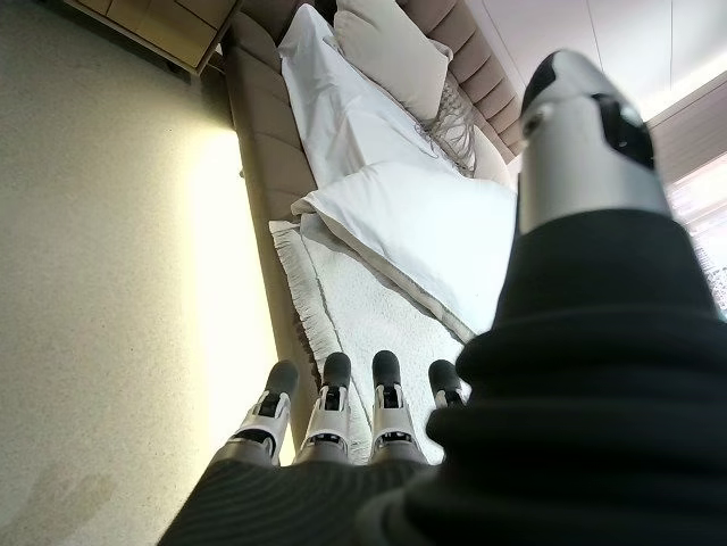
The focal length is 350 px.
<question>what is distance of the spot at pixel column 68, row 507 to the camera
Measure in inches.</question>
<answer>18 inches</answer>
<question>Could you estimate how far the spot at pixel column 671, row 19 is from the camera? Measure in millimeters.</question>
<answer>1852 millimeters</answer>
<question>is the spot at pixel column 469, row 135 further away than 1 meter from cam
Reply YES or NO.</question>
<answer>YES</answer>
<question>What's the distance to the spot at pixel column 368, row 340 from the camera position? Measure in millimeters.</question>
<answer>576 millimeters</answer>
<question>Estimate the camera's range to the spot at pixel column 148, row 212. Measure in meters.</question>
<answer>0.75 meters</answer>
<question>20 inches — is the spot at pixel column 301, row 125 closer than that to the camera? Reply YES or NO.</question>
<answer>NO</answer>
